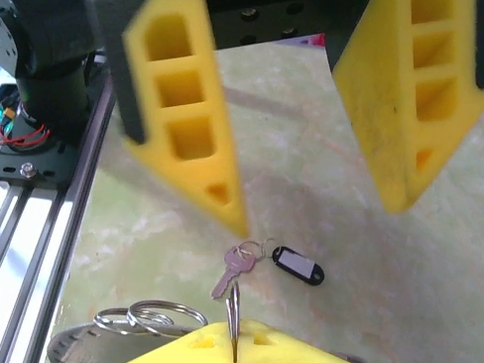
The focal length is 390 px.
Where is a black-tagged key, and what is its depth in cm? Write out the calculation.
Position in the image: (287, 259)
Opposite edges: (273, 251), (323, 279)
Size in the image = √((323 − 273)² + (279 − 251)²) = 57 px
True size ≈ 4.9 cm
Distance = focal length × true size ÷ size in the image = 390 × 4.9 ÷ 57 = 33.5 cm
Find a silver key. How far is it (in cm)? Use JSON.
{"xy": [240, 261], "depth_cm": 33.0}
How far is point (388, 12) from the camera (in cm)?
9.6
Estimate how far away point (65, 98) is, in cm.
36.7
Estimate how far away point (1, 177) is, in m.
0.341
